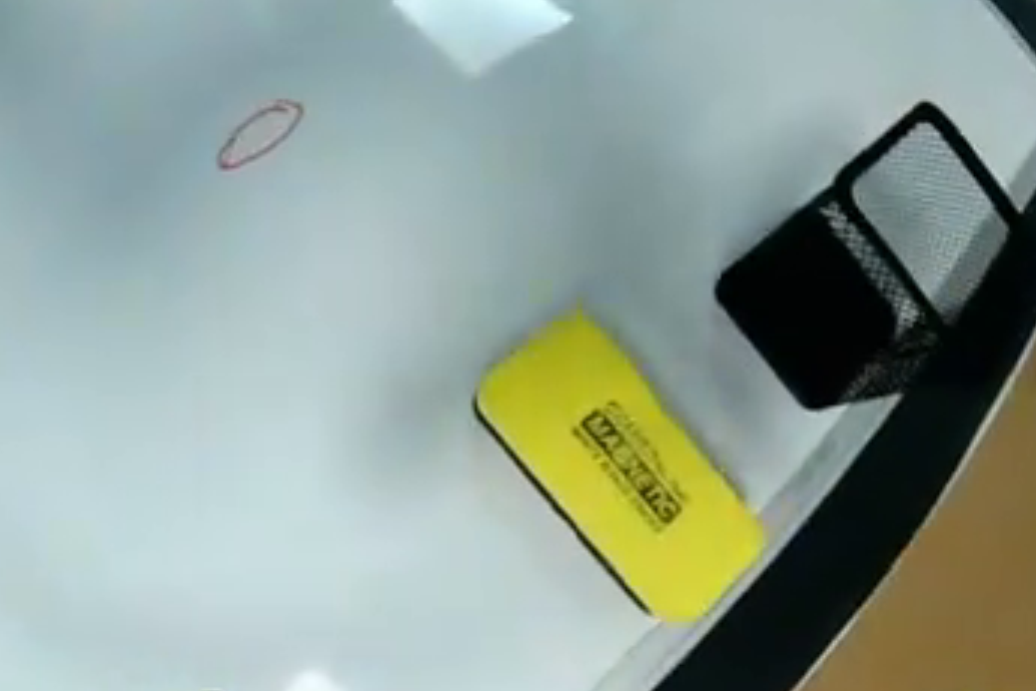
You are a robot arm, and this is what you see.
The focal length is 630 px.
Depth of the yellow eraser near (572, 410) from the viewer (mm)? Tell me briefly.
Roughly 209 mm from the viewpoint.
Jaw opening for the yellow eraser near (572, 410) (mm)? Tell me briefly.
50 mm
How long is the yellow eraser near (572, 410) from one end to the other (mm)? Tell me briefly.
Roughly 110 mm.
